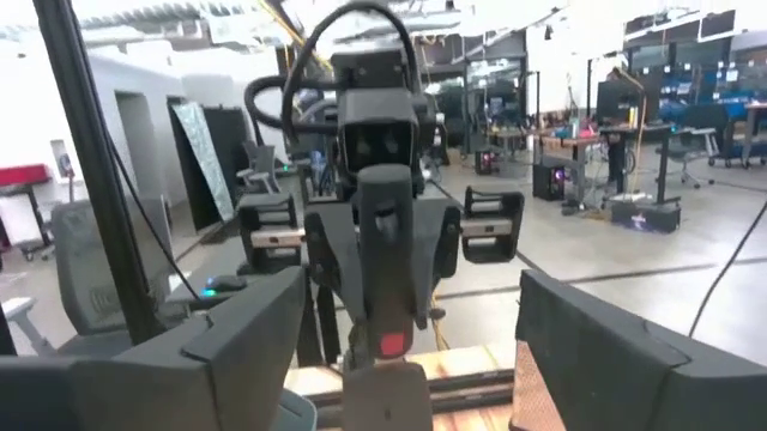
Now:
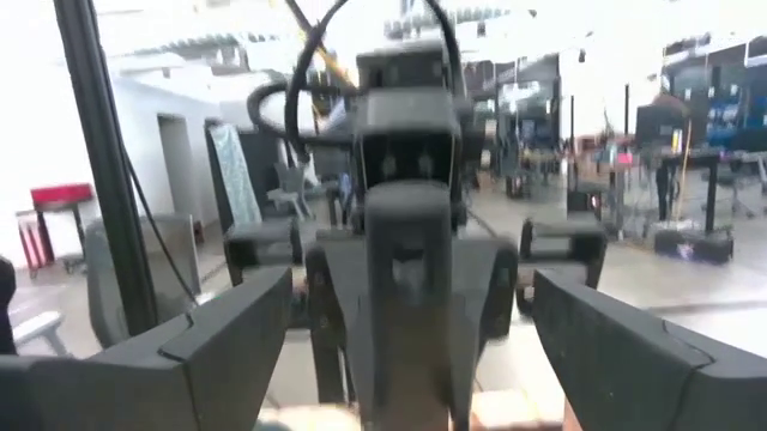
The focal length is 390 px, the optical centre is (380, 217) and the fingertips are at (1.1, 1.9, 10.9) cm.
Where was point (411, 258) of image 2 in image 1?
[387, 214]
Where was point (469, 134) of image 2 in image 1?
[424, 122]
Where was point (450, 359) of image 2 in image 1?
[413, 282]
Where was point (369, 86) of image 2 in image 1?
[345, 85]
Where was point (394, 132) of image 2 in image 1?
[367, 122]
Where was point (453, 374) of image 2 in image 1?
[416, 292]
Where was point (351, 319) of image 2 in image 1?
[343, 261]
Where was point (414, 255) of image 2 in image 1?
[388, 212]
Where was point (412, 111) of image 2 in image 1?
[381, 106]
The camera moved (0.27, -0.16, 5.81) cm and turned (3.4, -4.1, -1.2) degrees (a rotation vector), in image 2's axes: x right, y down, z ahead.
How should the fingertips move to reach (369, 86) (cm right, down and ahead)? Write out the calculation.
Same point in image 1: (345, 85)
Lens distortion: small
Without the rotation = (345, 85) rotated by (-3.4, 4.1, 1.2) degrees = (376, 110)
Shift in y = 110 - 86 = 24 px
Pixels from centre = 110 - 217 = -107 px
Depth = (focal length * move down - pixels from centre * move ahead) / shift = (390 * (-0.16) - (-107) * 5.81) / 24 = (-62.4 - (-621.67)) / 24 = 559.27 / 24 = 23.3 cm
Right of the camera = (x - centre x) * depth / focal length = (369 - 380) * 23.3 / 390 = -0.7 cm
Down from the camera = (y - centre y) * depth / focal length = (86 - 217) * 23.3 / 390 = -7.8 cm
From the fingertips = (right, down, depth) - fingertips = (-0.7, -7.8, 23.3) - (1.1, 1.9, 10.9) = (-1.8, -9.7, 12.4) cm
If I closed now, would that point be between the fingertips? no
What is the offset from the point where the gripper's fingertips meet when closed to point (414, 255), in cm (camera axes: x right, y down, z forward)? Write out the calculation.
Same point in image 1: (388, 212)
Lens distortion: small, but there's too little parallax to triangulate reliably
Estimated depth: about 11.0 cm
Right of the camera = (x - centre x) * depth / focal length = (414 - 380) * 11.0 / 390 = 1.0 cm
Down from the camera = (y - centre y) * depth / focal length = (255 - 217) * 11.0 / 390 = 1.1 cm
From the fingertips = (right, down, depth) - fingertips = (1.0, 1.1, 11.0) - (1.1, 1.9, 10.9) = (-0.1, -0.8, 0.1) cm
If I closed now, would that point be between the fingertips? yes
